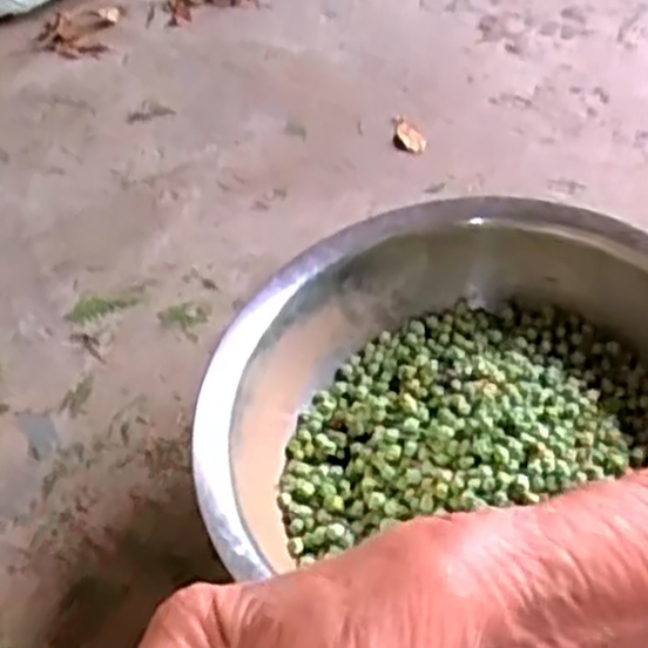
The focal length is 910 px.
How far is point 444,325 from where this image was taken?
877 millimetres

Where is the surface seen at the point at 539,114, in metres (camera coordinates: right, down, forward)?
(0.286, -0.278, 1.175)

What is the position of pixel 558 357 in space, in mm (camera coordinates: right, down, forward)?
(215, 31, 821)

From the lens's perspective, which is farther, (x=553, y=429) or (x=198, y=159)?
(x=198, y=159)

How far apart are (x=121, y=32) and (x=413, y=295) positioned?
736 mm

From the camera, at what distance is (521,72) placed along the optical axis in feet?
4.001

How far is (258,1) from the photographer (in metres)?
1.384

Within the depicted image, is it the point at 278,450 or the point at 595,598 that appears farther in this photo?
the point at 278,450

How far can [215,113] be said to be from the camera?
1.222 meters

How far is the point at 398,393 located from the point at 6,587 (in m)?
0.373

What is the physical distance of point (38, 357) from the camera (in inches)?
38.66

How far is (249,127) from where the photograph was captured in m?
1.199

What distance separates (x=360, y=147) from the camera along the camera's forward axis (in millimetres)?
1174

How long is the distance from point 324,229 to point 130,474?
352 mm

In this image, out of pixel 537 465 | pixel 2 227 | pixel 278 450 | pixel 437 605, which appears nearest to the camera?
pixel 437 605

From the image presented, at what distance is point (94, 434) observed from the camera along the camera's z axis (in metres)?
0.919

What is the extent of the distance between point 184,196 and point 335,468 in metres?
0.465

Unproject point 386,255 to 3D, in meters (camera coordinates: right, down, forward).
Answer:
(0.060, -0.065, 0.851)

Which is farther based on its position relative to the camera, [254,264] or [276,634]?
[254,264]

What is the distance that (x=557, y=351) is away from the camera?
0.825 metres

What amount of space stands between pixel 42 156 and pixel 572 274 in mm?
706

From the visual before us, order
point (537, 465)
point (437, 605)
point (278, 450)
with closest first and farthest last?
point (437, 605), point (537, 465), point (278, 450)

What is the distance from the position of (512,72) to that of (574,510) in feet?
3.554
